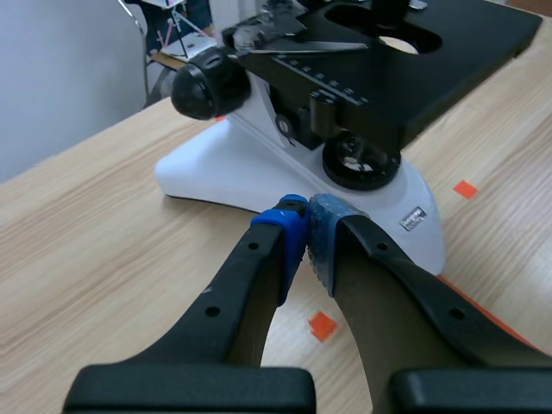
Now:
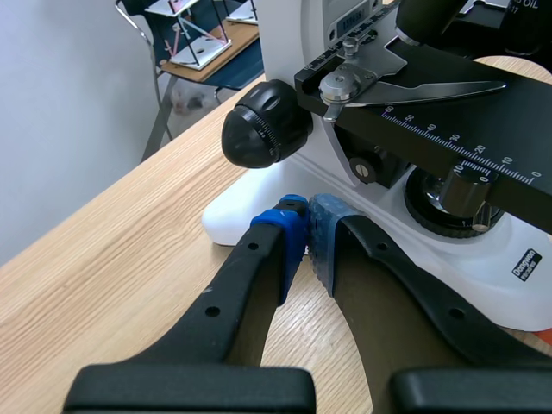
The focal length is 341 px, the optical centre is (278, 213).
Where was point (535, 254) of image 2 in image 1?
[421, 211]
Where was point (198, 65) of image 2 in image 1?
[187, 58]
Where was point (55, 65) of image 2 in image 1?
[46, 41]
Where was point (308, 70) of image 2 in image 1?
[233, 28]
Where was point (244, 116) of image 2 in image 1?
[191, 71]
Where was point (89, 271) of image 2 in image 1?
[48, 211]
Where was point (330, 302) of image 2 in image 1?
hidden
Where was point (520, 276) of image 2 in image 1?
[405, 227]
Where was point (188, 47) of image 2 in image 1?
[179, 40]
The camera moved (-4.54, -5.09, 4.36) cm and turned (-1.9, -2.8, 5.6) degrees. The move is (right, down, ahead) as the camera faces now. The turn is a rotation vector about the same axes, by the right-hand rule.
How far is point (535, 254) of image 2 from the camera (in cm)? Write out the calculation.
In image 1: (421, 211)
Lens distortion: small
Without the rotation = (421, 211) rotated by (1.9, 2.8, -5.6) degrees = (440, 184)
Parallax in x = 440 - 535 = -95 px
Pixels from centre = 440 - 278 = 162 px
Depth = (focal length * move right - pixels from centre * move ahead) / parallax = (341 * (-4.54) - 162 * 4.36) / (-95) = (-1548.14 - 706.32) / (-95) = -2254.46 / (-95) = 23.7 cm
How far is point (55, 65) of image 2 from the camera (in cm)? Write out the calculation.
In image 1: (46, 41)
Lens distortion: small
Without the rotation = (46, 41) rotated by (1.9, 2.8, -5.6) degrees = (50, 55)
Parallax in y = 55 - 65 = -10 px
Pixels from centre = 55 - 213 = -158 px
Depth = (focal length * move down - pixels from centre * move ahead) / parallax = (341 * (-5.09) - (-158) * 4.36) / (-10) = (-1735.69 - (-688.88)) / (-10) = -1046.81 / (-10) = 104.7 cm
